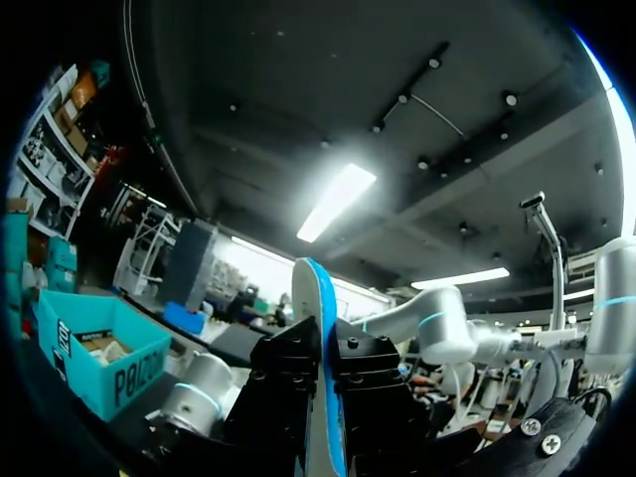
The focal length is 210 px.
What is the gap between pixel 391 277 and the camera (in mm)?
4893

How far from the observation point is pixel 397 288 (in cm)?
466.4

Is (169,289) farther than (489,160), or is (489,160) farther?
(169,289)

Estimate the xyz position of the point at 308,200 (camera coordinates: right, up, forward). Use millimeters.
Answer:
(-251, 702, 3259)

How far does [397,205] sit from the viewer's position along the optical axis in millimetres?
2653

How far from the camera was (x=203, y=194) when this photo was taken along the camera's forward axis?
379.9cm

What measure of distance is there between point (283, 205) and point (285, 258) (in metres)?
1.548

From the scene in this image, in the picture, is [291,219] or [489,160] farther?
[291,219]

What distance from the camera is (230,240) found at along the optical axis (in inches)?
184.34

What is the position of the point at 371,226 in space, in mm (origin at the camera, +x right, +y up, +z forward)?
(705, 284, 3126)

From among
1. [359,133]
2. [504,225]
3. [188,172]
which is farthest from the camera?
[188,172]

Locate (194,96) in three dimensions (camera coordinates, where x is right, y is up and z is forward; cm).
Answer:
(-160.5, 182.4, 172.6)

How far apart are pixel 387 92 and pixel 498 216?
2.097 m

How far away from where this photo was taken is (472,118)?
1.207m

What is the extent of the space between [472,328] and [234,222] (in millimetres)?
4862

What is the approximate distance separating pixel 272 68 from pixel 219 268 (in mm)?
3953

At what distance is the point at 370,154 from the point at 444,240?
6.164 feet

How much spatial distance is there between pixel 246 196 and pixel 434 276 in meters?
4.172

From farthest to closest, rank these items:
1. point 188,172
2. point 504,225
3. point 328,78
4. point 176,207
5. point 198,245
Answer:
point 176,207
point 188,172
point 504,225
point 198,245
point 328,78

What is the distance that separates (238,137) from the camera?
7.725 feet

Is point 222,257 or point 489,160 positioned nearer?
point 489,160

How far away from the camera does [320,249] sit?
4.470 m

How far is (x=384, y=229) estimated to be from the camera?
2.973 meters
